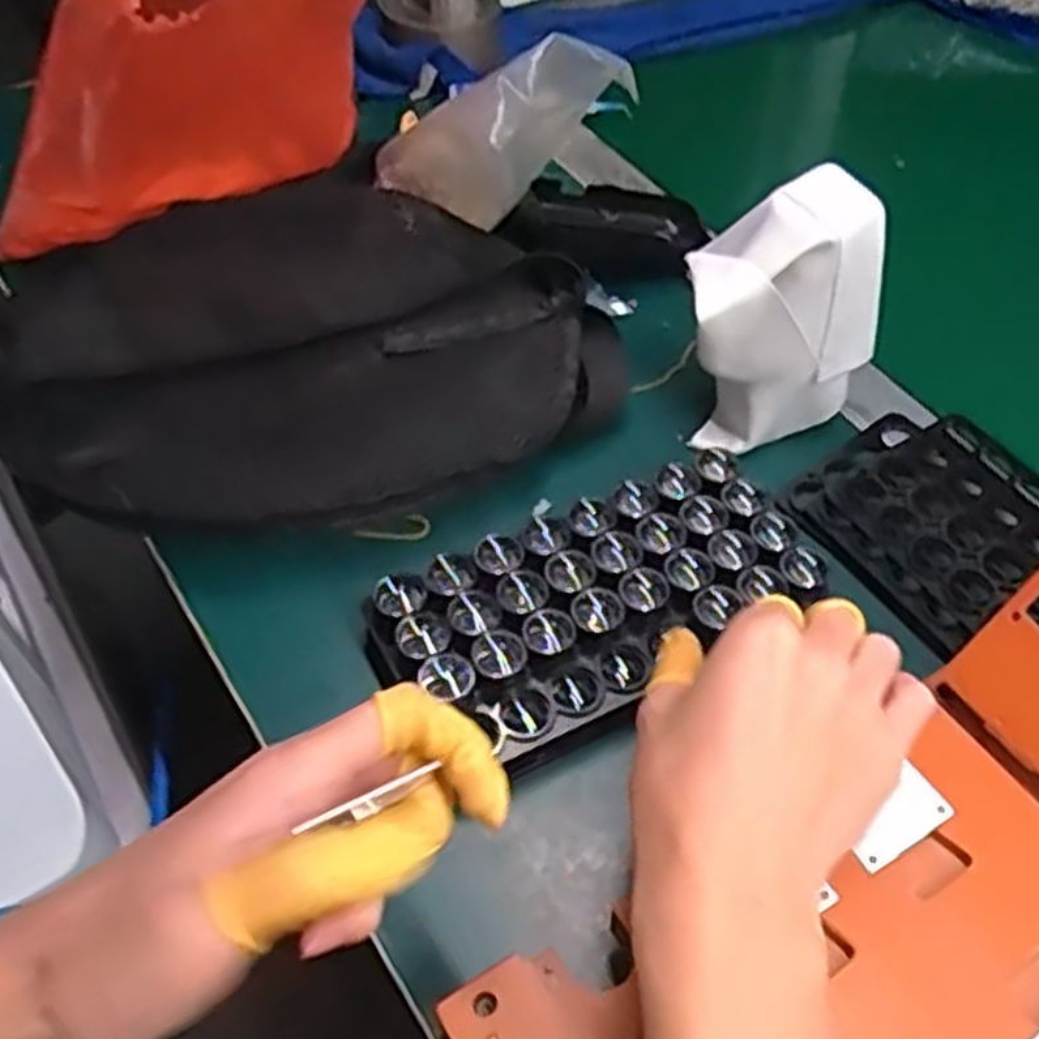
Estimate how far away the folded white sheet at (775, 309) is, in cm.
50.6
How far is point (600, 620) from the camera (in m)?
0.439
